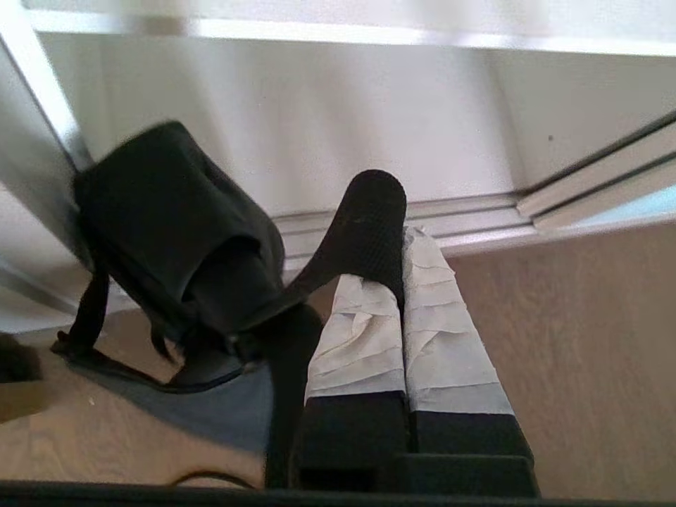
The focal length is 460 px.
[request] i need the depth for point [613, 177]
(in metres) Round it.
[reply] Approximately 0.75 metres.
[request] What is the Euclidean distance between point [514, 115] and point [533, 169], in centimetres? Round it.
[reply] It's about 13 centimetres.
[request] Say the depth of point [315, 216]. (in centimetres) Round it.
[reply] Point [315, 216] sits about 78 centimetres away.
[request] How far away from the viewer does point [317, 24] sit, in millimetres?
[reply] Its depth is about 340 millimetres.
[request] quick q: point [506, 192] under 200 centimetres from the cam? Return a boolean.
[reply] True
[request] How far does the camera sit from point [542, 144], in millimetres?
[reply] The depth is 893 millimetres.
